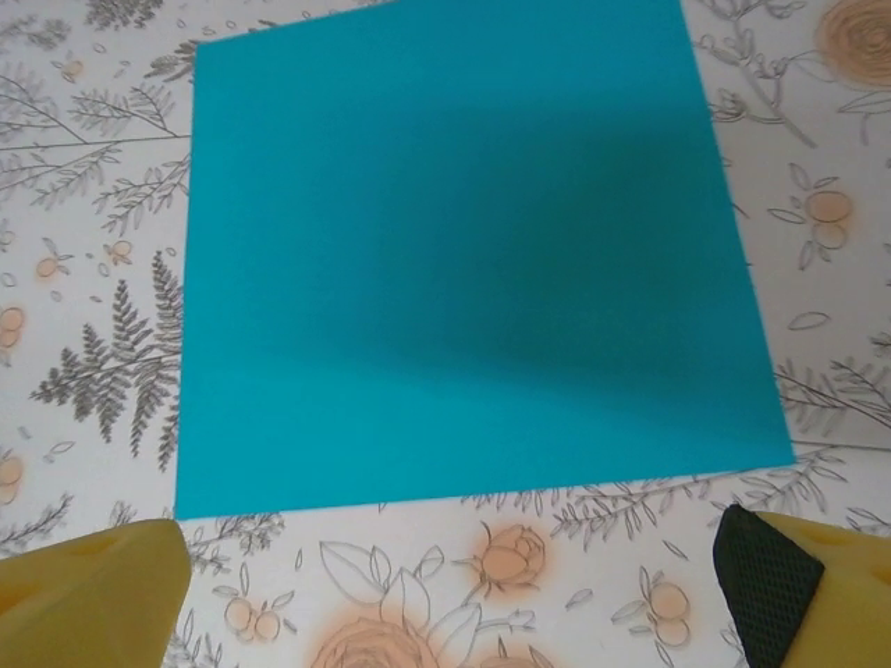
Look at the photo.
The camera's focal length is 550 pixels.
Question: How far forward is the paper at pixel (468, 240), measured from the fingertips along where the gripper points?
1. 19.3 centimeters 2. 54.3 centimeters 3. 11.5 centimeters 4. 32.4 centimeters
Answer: 3.

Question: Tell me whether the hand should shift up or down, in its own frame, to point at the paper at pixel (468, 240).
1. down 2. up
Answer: 2.

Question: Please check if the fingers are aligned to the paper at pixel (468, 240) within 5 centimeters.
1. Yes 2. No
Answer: 1.

